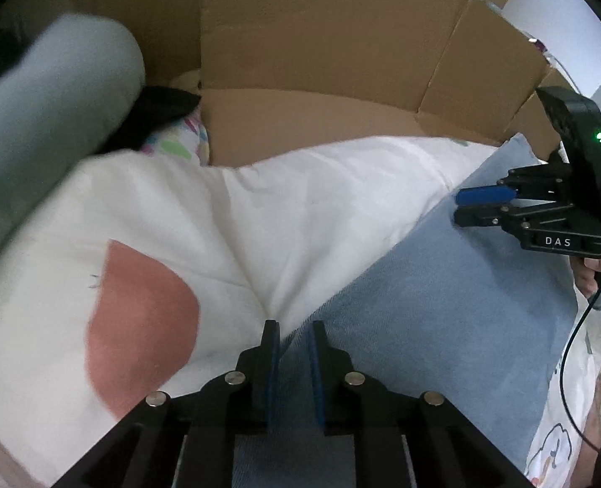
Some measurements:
Report the depth value at the point at (297, 474). A rough figure will do. Answer in a sentence.
The camera is 9 centimeters from the point at (297, 474).
what is distance of the point at (351, 120) to the camera
A rough figure will do. Tell me briefly.
Roughly 28 centimeters from the viewpoint.
hey which is further back, the point at (439, 210) or the point at (122, 283)
Answer in a sentence.
The more distant is the point at (439, 210).
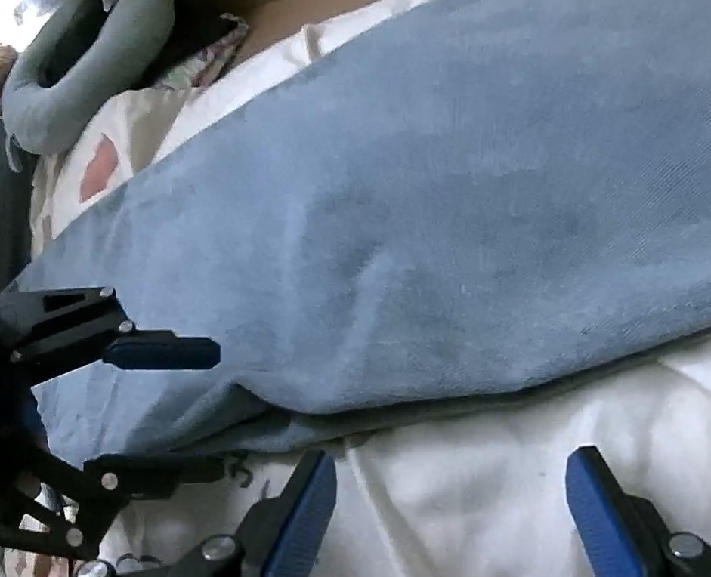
Report the depth value at the point at (508, 380). A rough figure will do. Answer in a sentence.
The camera is 13 centimeters from the point at (508, 380).
what is distance of the point at (340, 445) to the camera
A rough figure will do. Tell me briefly.
Roughly 18 centimeters from the viewpoint.
hey which is further back, the point at (548, 338) or the point at (233, 104)
Answer in a sentence.
The more distant is the point at (233, 104).
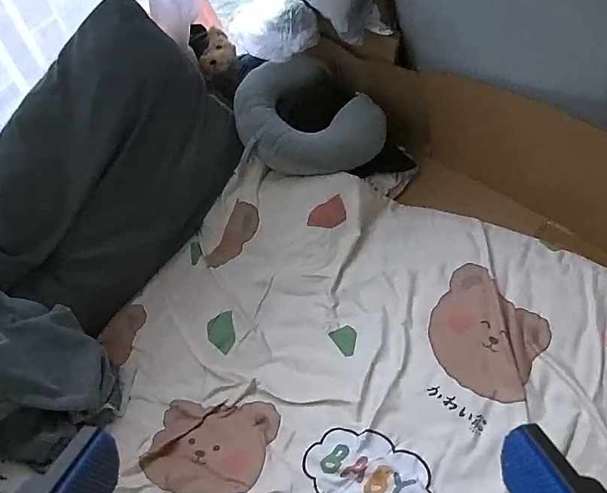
Report the depth value at the point at (215, 191). A rough figure will do. Answer in a sentence.
The camera is 91 centimeters from the point at (215, 191).
what is distance of the point at (461, 163) to the camera
A rough figure will do. Tell me briefly.
Roughly 87 centimeters from the viewpoint.
hey which is further back, the point at (213, 52) or the point at (455, 251)
Answer in a sentence.
The more distant is the point at (213, 52).
